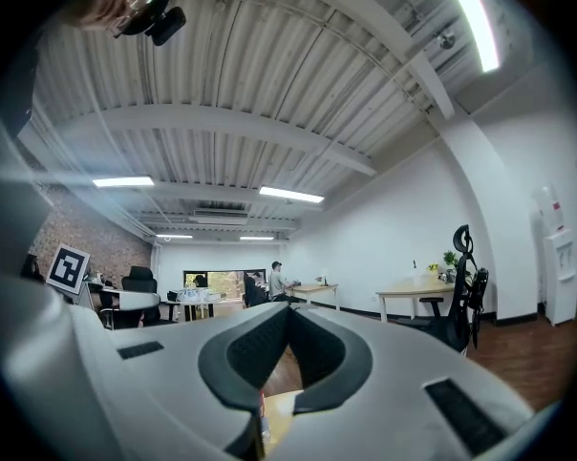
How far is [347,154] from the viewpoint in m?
1.970

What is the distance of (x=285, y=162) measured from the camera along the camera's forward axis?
2392 mm

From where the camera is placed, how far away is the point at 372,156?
2289 mm

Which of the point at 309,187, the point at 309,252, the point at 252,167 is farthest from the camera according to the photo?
the point at 309,252

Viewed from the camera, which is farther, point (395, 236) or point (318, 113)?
point (395, 236)

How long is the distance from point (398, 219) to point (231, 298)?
5.321 m

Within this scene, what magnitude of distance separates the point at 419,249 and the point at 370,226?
3.162ft

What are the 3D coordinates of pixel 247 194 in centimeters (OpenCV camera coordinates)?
(-84.7, -76.2, 294.8)

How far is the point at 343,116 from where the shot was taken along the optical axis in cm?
158.4

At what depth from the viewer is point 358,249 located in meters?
2.749

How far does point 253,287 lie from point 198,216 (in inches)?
87.40

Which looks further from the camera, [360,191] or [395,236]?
[360,191]

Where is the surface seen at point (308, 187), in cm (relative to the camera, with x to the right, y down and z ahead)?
(43.7, -96.2, 317.9)

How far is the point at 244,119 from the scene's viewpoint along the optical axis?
137.0 centimetres

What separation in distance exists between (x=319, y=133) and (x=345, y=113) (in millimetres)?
445

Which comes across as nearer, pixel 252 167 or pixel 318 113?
pixel 318 113

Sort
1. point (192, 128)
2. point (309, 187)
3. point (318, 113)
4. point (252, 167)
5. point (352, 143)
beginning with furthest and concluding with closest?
point (309, 187), point (252, 167), point (352, 143), point (318, 113), point (192, 128)

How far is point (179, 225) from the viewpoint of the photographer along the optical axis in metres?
3.822

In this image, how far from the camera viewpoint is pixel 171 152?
171.2cm

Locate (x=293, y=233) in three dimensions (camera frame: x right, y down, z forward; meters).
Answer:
(0.179, 0.098, 4.985)

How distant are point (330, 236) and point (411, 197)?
1975 mm

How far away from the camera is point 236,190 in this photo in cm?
286.3

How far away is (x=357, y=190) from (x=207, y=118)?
8.873ft
